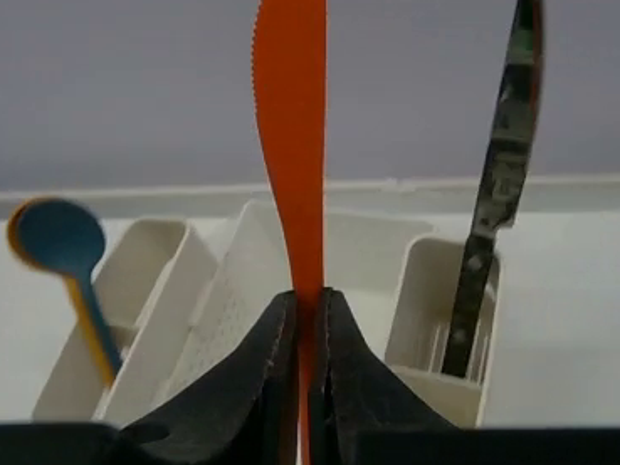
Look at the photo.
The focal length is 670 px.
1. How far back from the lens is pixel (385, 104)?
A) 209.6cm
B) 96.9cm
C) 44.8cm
C
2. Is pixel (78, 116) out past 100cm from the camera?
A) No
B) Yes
A
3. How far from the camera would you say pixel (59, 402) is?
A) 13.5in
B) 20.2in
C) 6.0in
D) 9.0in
A
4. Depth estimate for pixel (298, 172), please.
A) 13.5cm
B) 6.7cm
A
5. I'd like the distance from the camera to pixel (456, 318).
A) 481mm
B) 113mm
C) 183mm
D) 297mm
D
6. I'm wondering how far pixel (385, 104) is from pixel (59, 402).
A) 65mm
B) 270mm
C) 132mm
B
